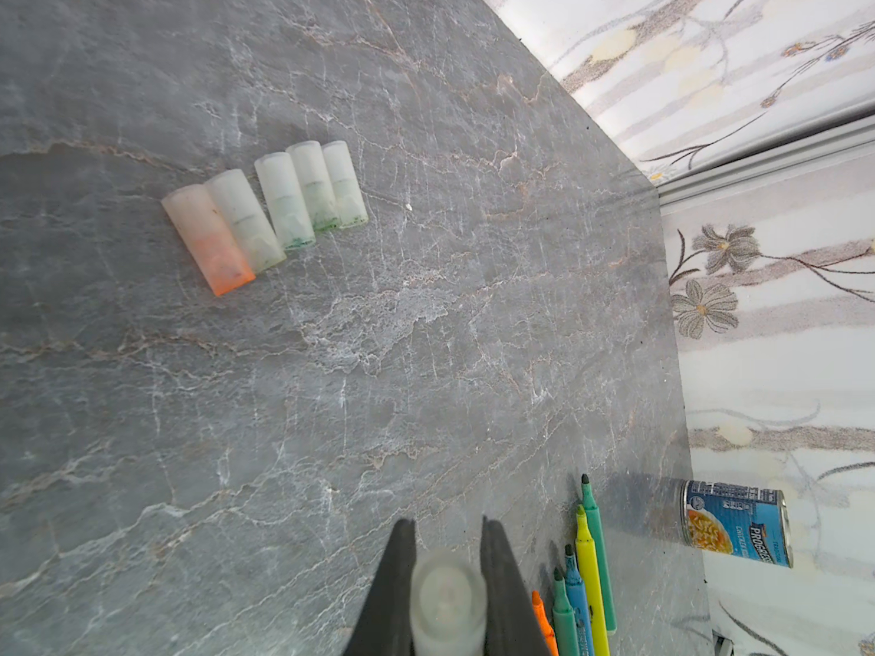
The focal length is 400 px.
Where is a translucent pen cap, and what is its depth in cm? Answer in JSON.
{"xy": [447, 595], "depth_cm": 6.9}
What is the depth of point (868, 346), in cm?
57.0
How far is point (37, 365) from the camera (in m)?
0.114
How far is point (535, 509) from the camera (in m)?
0.290
